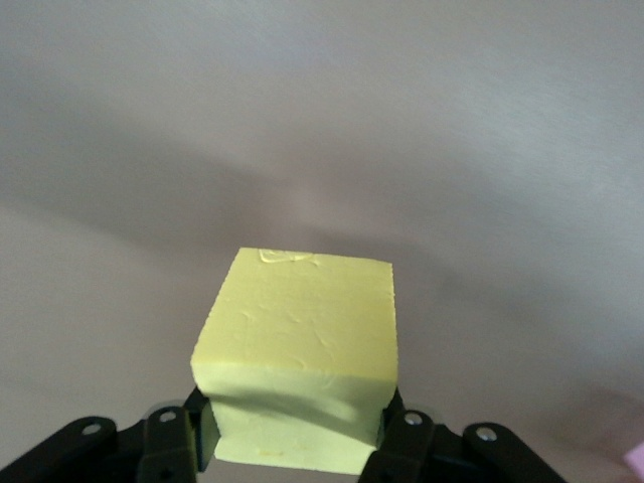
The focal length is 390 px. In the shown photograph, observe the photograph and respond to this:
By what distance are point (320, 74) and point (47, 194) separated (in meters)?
0.177

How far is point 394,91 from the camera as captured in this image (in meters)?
0.214

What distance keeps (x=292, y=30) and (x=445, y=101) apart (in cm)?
9.1

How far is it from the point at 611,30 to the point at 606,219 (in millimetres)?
113

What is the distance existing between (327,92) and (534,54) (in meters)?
0.113

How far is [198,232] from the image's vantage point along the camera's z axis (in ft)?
0.810

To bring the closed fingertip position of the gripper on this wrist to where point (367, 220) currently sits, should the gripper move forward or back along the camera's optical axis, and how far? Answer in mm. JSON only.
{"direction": "forward", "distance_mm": 83}

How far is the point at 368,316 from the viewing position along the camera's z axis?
5.13 inches

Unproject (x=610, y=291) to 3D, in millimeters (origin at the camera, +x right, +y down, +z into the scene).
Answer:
(205, 33, 278)

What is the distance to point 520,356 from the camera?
0.301 m

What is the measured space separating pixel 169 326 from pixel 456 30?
259mm

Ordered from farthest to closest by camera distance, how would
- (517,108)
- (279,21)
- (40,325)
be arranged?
(40,325) > (517,108) > (279,21)

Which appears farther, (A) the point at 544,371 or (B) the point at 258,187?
(A) the point at 544,371

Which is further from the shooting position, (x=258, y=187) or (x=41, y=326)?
(x=41, y=326)

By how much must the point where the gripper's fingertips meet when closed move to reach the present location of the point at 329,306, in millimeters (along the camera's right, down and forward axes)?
(12, -42, -31)

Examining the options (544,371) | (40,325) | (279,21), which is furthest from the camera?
(544,371)

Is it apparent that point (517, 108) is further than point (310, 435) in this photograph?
Yes

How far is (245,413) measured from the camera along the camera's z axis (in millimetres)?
126

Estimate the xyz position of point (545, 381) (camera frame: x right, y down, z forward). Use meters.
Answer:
(0.179, 0.111, 0.314)

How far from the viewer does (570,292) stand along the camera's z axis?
10.89 inches

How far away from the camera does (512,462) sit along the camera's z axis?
9.5cm

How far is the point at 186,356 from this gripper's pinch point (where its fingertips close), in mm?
158

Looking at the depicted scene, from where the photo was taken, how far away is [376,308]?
0.439ft

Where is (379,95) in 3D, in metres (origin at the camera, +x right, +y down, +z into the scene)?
(0.030, -0.083, 0.215)

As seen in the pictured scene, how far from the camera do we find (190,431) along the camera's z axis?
0.109 meters

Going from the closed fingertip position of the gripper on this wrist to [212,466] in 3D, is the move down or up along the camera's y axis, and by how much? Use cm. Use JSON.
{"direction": "down", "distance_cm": 13.4}

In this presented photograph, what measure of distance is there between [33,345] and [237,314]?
24.4 cm
